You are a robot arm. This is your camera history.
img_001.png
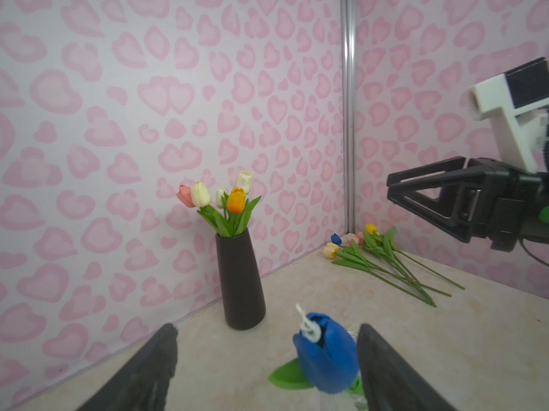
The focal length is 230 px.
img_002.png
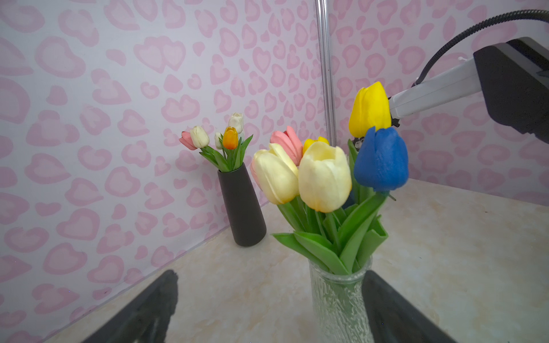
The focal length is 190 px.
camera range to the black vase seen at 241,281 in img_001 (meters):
0.48
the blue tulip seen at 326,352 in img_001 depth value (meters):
0.12
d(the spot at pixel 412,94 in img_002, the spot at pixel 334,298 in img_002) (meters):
0.44
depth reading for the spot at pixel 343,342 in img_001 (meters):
0.12
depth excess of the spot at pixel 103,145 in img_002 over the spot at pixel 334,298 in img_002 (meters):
0.25
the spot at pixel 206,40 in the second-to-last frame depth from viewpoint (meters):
0.54
